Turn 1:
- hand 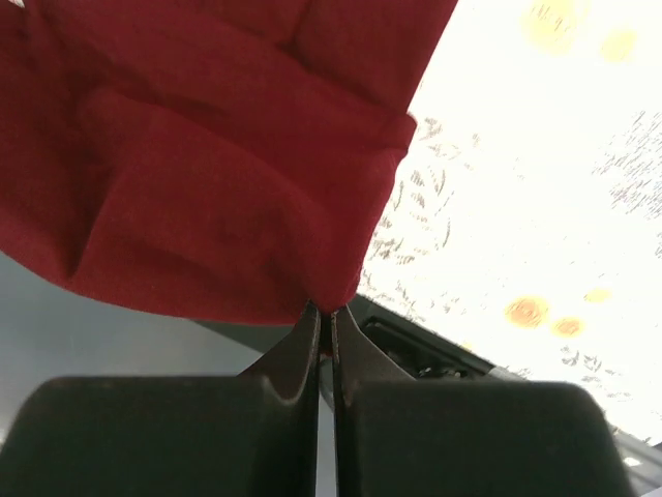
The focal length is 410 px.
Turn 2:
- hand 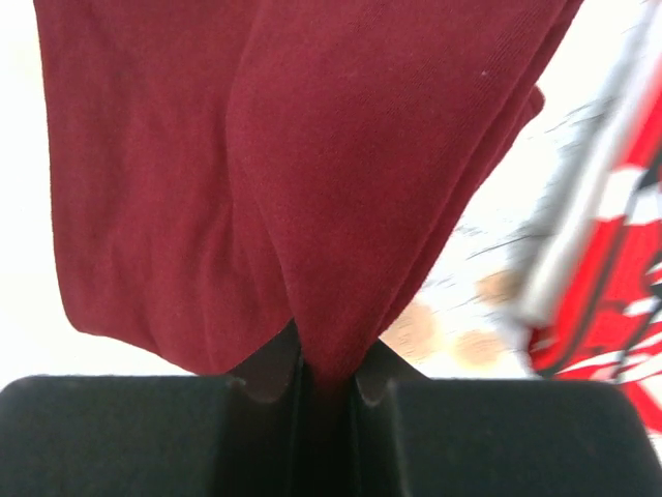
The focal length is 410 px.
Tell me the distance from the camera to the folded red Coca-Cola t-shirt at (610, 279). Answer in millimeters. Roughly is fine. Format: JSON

{"answer_mm": 168}

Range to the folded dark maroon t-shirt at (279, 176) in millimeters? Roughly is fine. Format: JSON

{"answer_mm": 110}

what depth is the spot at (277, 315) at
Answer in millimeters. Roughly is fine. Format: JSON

{"answer_mm": 143}

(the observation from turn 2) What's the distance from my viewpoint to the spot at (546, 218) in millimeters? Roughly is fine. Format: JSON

{"answer_mm": 209}

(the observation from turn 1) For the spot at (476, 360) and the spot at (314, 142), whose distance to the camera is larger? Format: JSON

{"answer": "spot at (476, 360)"}

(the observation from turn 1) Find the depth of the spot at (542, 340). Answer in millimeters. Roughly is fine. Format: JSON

{"answer_mm": 362}

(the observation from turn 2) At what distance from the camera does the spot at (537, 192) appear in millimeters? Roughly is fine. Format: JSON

{"answer_mm": 207}

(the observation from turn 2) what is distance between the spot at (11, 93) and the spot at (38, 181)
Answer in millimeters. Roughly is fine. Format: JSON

{"answer_mm": 51}

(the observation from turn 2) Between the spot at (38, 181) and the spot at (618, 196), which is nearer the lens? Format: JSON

{"answer": "spot at (618, 196)"}

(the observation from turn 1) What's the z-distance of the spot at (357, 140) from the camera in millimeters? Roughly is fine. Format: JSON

{"answer_mm": 246}

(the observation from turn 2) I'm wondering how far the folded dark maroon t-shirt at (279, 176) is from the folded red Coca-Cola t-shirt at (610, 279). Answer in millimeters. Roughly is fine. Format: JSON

{"answer_mm": 146}

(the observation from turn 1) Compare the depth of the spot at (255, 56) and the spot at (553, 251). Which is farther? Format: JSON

{"answer": "spot at (553, 251)"}

